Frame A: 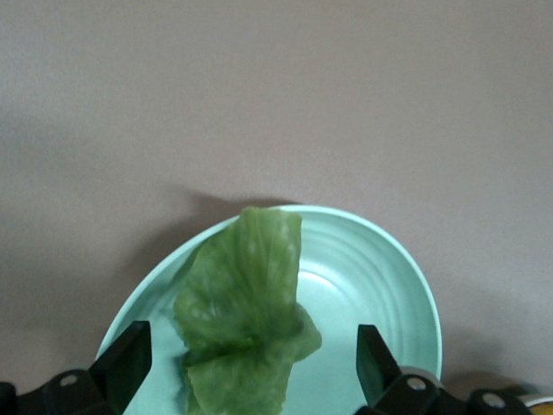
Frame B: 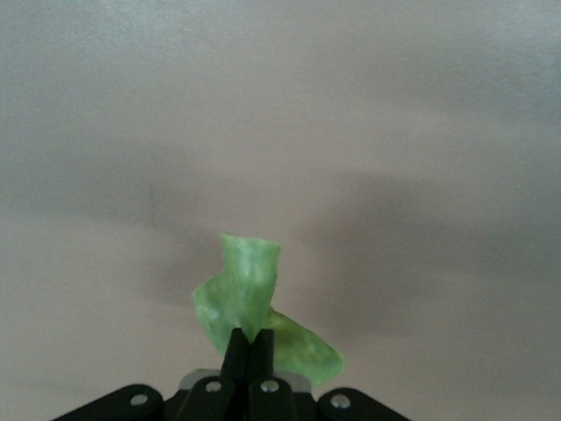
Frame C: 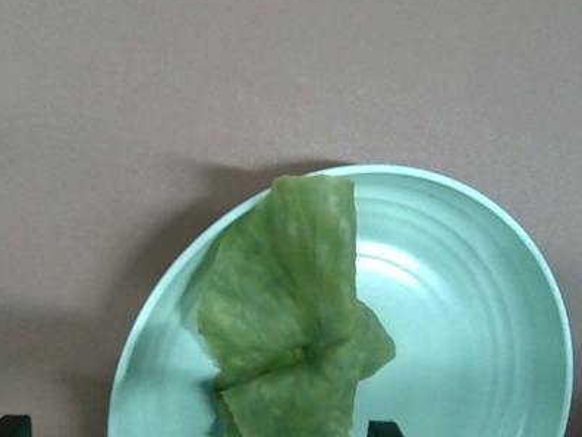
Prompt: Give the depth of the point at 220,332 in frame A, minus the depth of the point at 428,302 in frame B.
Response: -12.7cm

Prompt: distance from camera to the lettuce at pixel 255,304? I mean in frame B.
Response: 15.6cm

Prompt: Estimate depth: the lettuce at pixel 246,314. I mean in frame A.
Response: 16.2cm

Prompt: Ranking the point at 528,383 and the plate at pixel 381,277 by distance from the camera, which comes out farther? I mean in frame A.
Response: the point at 528,383

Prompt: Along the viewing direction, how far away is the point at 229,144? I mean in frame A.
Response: 18.5cm

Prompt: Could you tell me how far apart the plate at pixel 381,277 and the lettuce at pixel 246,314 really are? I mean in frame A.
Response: 9.0cm

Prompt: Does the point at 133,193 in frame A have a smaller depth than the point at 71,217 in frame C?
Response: yes

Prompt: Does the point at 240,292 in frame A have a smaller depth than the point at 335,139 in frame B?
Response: yes

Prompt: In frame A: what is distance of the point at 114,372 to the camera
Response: 11.7cm

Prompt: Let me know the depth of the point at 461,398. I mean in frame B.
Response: 31.9cm

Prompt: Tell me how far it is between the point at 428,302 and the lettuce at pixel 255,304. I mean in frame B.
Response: 17.7cm

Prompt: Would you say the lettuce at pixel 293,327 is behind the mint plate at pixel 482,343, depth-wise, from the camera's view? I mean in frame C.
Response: no

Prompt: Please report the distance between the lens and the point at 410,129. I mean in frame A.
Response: 22.4cm

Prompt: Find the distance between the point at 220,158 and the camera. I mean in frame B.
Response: 26.9cm

